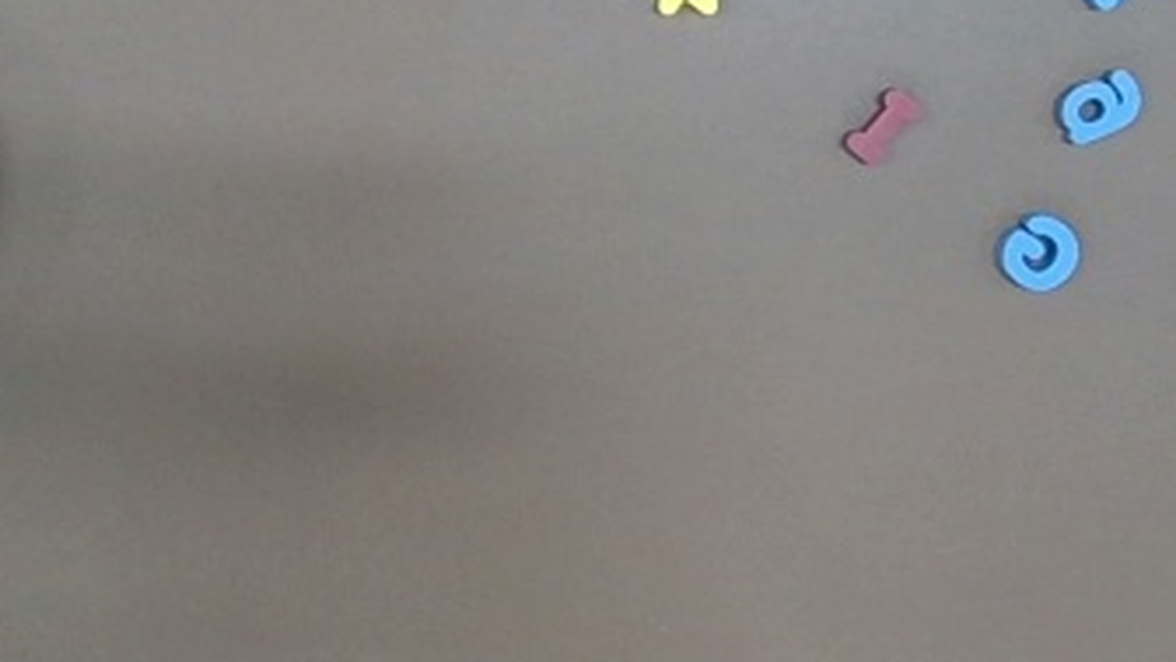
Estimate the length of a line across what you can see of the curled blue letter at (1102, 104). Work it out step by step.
Physical span: about 3.5 cm
Endpoints: (1061, 126), (1136, 88)
Span in pixels = sqrt((1136 - 1061)^2 + (126 - 88)^2) = 84 px
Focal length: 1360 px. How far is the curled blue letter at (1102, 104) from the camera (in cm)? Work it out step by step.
Distance = focal length * physical span / span in pixels = 1360 * 3.5 / 84 = 56.7 cm
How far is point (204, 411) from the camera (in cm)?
60.6
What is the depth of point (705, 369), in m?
0.598
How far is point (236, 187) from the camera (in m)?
0.588
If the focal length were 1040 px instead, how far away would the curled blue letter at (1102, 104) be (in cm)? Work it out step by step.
Distance = focal length * physical span / span in pixels = 1040 * 3.5 / 84 = 43.3 cm
